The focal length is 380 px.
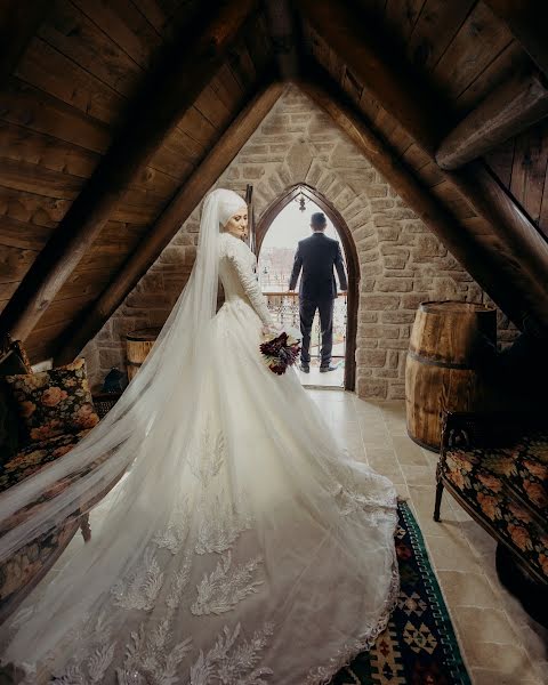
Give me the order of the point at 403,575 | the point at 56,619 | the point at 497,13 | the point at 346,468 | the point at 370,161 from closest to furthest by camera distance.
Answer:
the point at 497,13 → the point at 56,619 → the point at 403,575 → the point at 346,468 → the point at 370,161

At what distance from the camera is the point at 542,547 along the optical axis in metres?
1.47

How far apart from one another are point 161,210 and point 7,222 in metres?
1.51

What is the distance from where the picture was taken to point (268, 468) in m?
2.10

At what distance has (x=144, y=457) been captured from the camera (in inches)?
80.5

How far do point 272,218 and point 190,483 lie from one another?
284 cm

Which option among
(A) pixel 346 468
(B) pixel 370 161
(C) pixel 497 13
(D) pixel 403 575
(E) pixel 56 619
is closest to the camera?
(C) pixel 497 13

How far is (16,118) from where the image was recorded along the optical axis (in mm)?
1612

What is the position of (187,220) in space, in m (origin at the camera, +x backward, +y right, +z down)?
(-3.70, -0.84, -1.18)

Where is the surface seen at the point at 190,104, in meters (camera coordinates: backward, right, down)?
(-2.17, -0.48, -1.36)

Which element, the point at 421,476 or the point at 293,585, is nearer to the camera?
the point at 293,585

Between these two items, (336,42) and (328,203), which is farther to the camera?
(328,203)

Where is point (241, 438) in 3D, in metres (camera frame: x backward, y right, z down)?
(-2.13, -0.18, 0.54)

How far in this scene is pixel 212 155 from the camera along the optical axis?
321 centimetres

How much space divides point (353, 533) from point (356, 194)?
288cm

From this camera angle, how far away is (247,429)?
2.15m

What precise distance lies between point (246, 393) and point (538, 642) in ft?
5.48

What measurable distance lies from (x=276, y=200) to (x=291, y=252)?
625 centimetres

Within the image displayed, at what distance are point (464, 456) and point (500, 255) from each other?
171cm

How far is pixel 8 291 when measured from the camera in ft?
7.74

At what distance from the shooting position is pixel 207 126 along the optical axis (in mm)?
2934

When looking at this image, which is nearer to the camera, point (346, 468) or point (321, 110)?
point (346, 468)

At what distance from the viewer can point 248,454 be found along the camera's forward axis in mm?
2102
